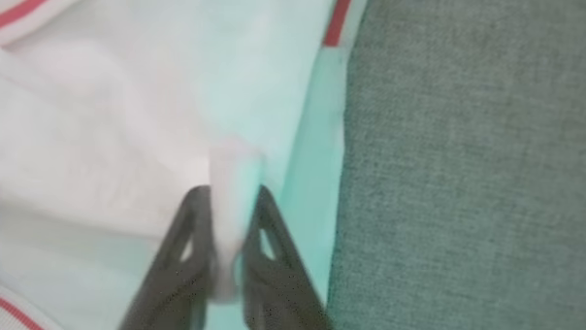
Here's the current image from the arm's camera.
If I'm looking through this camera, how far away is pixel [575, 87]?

13.5 centimeters.

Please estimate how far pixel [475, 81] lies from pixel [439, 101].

1.0 centimeters.

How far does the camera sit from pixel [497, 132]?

13.6 centimeters.

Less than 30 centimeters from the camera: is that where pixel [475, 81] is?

Yes.

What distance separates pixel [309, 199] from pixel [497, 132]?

5.3 centimeters.

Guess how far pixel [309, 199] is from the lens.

13.1 centimeters.

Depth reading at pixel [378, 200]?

13.8 centimeters.

